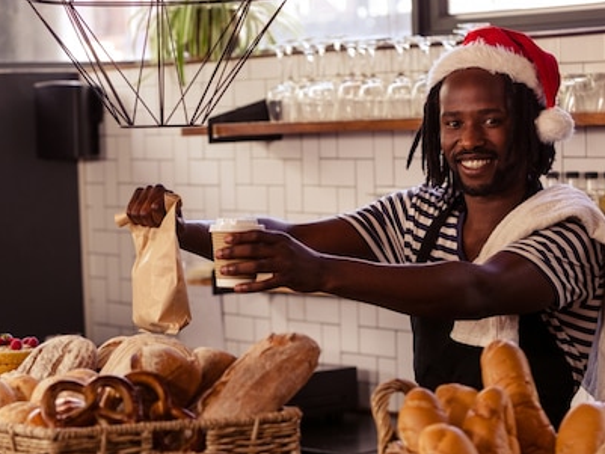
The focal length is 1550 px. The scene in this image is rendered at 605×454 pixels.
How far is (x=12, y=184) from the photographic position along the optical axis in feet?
20.6

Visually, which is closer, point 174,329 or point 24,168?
point 174,329

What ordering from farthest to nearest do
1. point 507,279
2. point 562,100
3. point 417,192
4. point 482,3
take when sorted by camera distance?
point 482,3, point 562,100, point 417,192, point 507,279

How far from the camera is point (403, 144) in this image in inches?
207

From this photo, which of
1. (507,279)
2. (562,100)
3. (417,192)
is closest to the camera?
(507,279)

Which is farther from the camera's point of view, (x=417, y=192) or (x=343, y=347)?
(x=343, y=347)

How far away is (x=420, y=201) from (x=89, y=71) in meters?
3.30

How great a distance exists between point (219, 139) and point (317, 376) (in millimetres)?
930

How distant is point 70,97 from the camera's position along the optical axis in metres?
6.16

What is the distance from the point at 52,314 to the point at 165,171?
2.64ft

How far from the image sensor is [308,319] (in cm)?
566

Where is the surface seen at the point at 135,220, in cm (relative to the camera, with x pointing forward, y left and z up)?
(307, 33, 1)

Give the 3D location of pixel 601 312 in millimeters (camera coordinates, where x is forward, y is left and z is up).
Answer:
(3101, -598, -172)

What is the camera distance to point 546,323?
10.0 feet

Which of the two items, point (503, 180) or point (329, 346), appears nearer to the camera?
point (503, 180)

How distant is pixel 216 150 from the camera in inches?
234

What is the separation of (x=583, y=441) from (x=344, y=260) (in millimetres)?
745

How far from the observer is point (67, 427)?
7.88ft

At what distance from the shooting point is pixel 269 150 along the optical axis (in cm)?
572

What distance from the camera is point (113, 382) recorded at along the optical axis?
243cm

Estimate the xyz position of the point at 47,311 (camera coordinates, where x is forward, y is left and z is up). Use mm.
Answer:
(6402, 1055, -350)

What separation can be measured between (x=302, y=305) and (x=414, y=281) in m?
2.87

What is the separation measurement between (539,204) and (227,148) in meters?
2.95
